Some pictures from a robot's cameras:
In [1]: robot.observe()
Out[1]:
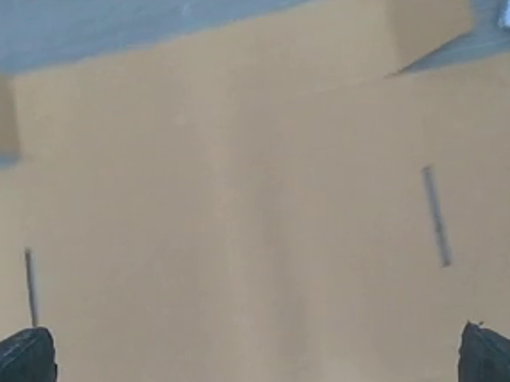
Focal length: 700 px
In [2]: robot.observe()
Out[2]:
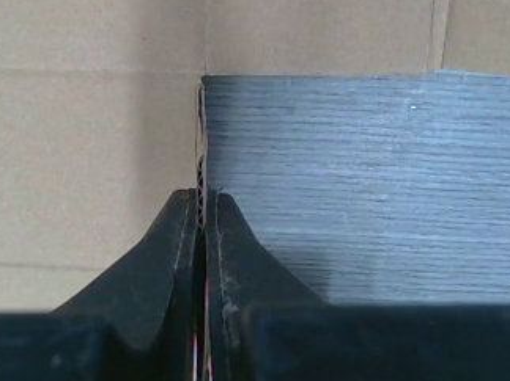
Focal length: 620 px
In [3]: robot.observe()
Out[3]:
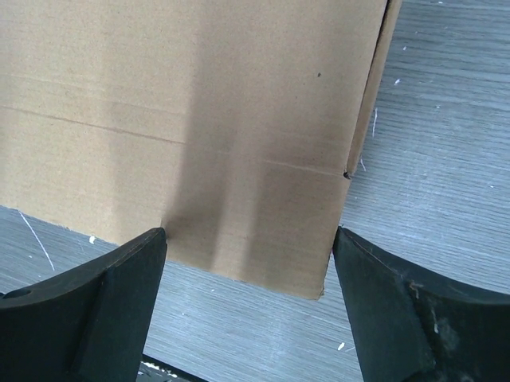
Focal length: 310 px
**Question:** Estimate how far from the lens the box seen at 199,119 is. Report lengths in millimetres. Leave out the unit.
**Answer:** 138

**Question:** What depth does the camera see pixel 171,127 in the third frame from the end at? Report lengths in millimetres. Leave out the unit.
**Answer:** 449

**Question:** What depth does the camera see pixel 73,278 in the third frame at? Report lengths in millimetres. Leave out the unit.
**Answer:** 87

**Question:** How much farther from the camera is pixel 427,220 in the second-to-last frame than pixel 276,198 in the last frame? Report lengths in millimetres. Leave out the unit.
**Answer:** 59

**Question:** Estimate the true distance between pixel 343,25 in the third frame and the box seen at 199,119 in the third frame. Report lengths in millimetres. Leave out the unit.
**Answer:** 68

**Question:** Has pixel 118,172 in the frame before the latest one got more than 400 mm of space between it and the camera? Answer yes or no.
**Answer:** No.

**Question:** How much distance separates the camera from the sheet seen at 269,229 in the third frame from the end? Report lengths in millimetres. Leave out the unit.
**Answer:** 422

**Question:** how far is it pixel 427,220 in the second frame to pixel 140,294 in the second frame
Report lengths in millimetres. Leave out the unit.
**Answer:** 129

